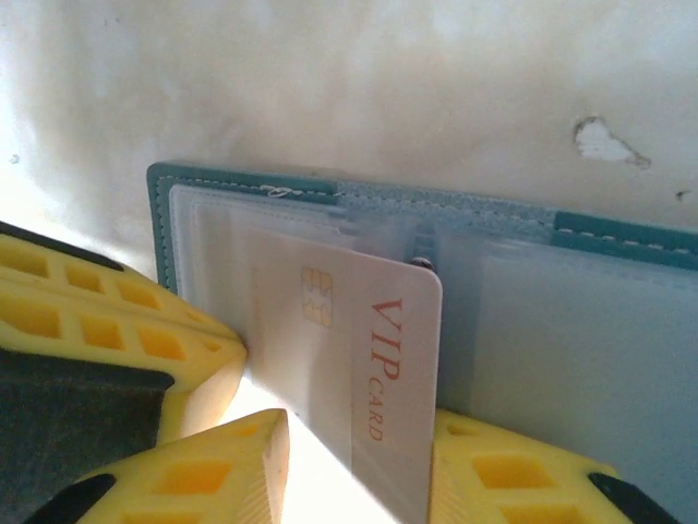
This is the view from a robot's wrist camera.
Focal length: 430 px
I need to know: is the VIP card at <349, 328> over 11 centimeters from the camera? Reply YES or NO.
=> NO.
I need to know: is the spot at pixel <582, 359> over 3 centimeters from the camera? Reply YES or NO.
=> YES.
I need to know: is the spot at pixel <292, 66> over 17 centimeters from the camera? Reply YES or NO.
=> NO.
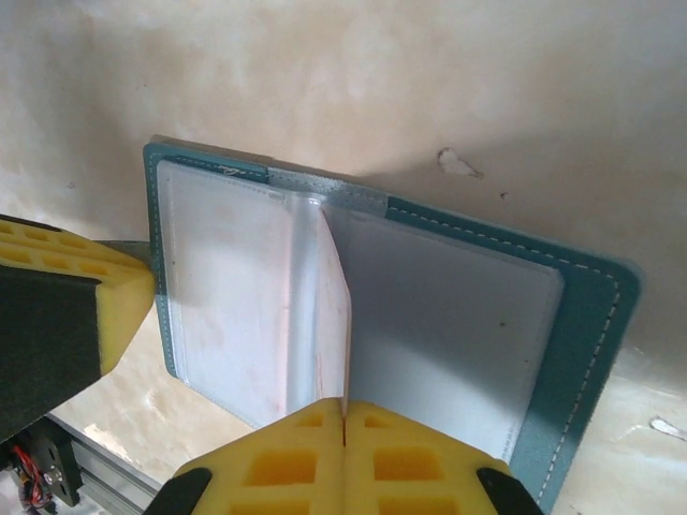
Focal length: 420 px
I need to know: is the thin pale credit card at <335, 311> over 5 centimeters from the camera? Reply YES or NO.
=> YES.
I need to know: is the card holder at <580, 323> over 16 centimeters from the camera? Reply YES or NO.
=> NO.
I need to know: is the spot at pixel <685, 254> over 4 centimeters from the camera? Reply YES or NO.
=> YES.
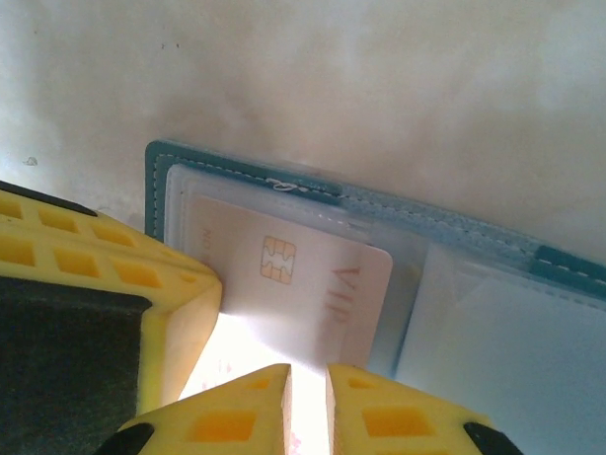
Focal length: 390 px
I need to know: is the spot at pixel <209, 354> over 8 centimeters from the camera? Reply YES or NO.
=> YES.
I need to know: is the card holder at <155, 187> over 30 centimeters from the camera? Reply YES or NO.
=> NO.
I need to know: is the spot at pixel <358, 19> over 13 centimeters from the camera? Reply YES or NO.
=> NO.
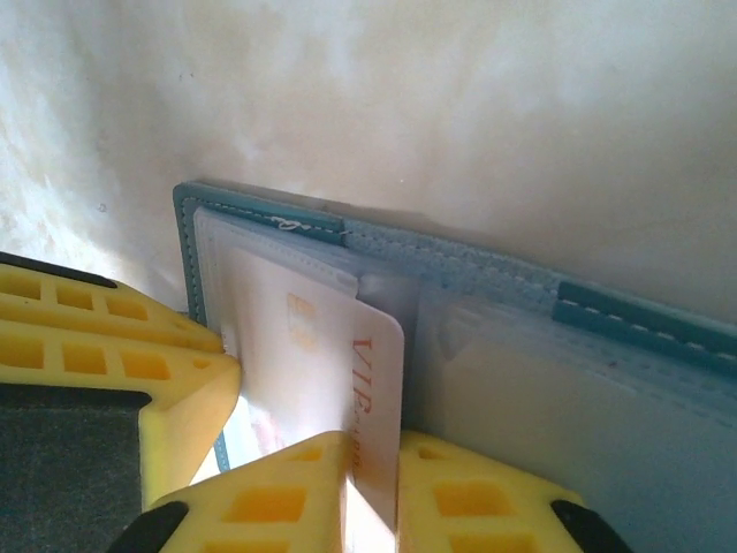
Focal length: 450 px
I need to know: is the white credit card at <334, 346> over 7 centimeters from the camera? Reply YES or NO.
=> YES.
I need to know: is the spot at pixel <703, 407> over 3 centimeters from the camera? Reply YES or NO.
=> YES.
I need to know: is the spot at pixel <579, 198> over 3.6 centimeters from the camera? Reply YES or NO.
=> YES.
